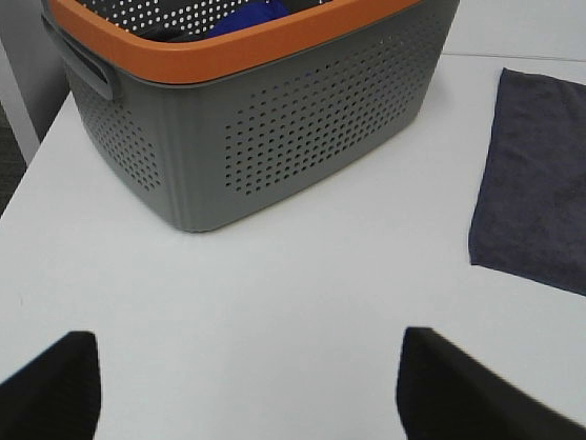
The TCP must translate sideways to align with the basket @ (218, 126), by 1.7 cm left.
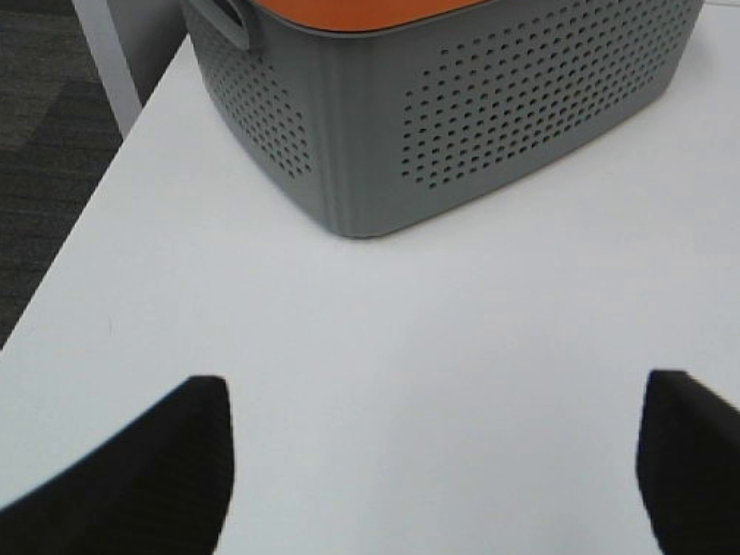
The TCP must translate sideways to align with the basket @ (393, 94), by 1.7 cm left.
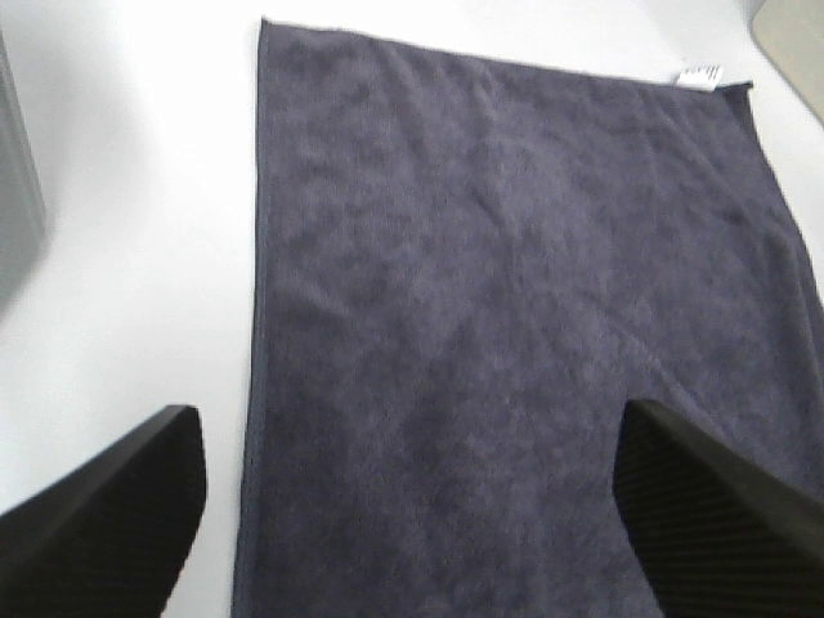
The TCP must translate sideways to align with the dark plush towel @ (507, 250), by 5.6 cm right.
